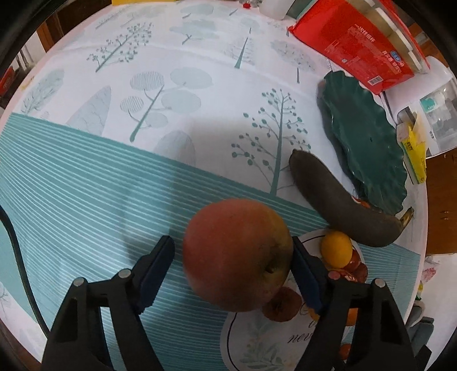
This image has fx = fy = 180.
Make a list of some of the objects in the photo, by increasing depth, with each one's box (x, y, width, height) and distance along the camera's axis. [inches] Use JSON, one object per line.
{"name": "brown round fruit", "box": [183, 199, 110, 113], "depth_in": 3.0}
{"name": "brown round fruit", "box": [262, 286, 40, 36], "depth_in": 4.3}
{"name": "dark brown banana", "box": [289, 150, 125, 97], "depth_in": 4.7}
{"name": "small orange fruit", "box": [320, 231, 33, 38], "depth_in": 5.1}
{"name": "brown round fruit", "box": [352, 263, 16, 20], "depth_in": 5.2}
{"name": "brown round fruit", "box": [343, 248, 18, 25], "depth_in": 5.4}

